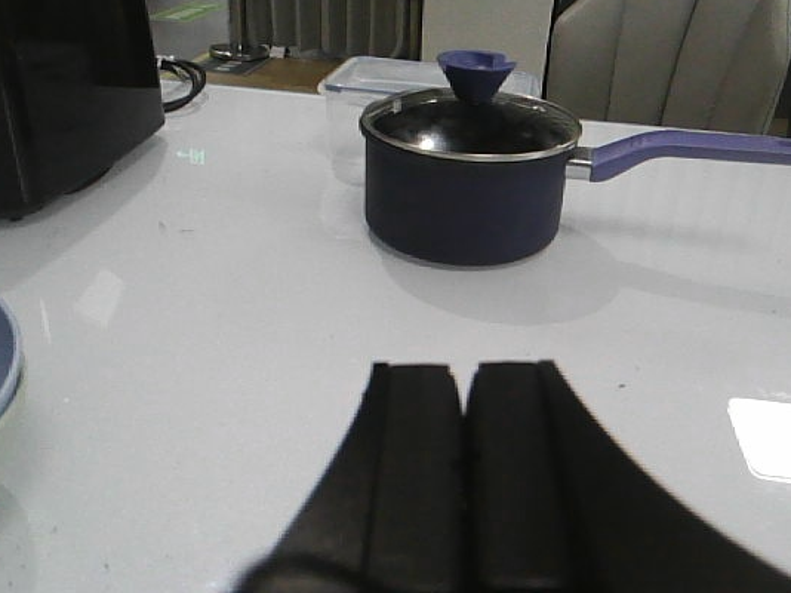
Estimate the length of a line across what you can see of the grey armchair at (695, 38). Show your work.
Actual size: about 45.6 cm
Edges: (555, 25), (789, 47)
Size in pixels = sqrt((789 - 555)^2 + (47 - 25)^2) = 235 px
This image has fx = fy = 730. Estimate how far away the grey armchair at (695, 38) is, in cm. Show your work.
Depth = focal length * actual size / size in pixels = 730 * 45.6 / 235 = 141.7 cm
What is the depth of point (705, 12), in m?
1.496
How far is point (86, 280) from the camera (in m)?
0.493
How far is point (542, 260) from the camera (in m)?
0.565
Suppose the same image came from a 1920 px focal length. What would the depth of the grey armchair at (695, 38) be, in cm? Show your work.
Depth = focal length * actual size / size in pixels = 1920 * 45.6 / 235 = 372.6 cm
